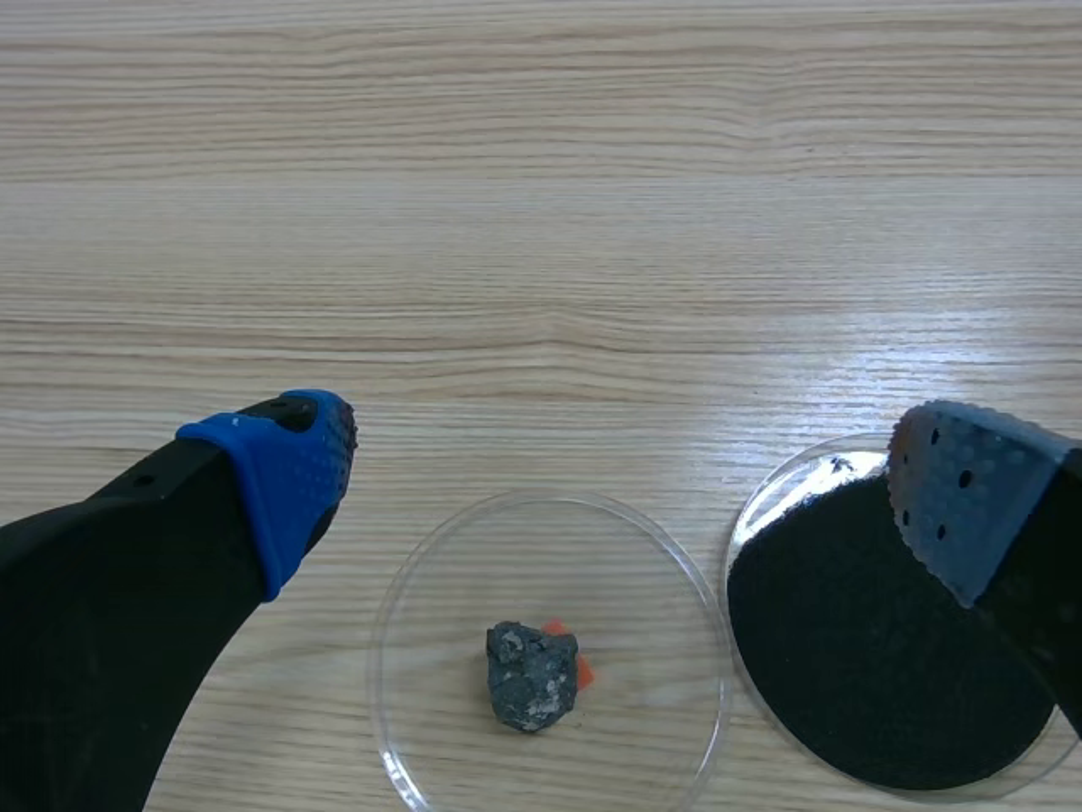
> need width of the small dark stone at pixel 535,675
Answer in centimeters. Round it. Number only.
2
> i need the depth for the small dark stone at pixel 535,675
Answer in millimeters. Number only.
159
